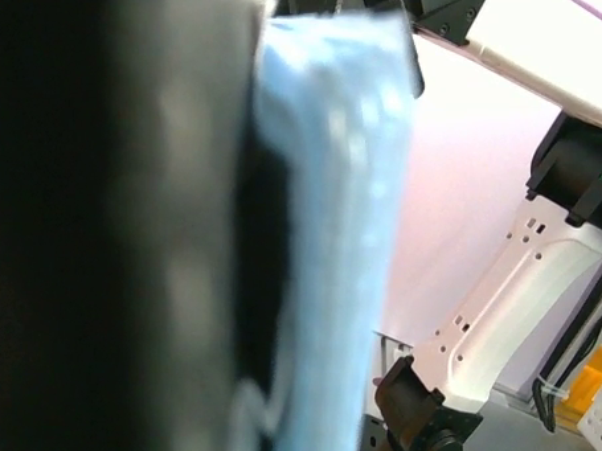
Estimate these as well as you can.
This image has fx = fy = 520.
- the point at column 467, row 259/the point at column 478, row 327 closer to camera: point at column 478, row 327
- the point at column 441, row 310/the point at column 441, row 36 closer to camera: point at column 441, row 36
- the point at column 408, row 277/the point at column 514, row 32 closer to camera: point at column 514, row 32
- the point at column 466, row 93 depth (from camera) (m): 0.693
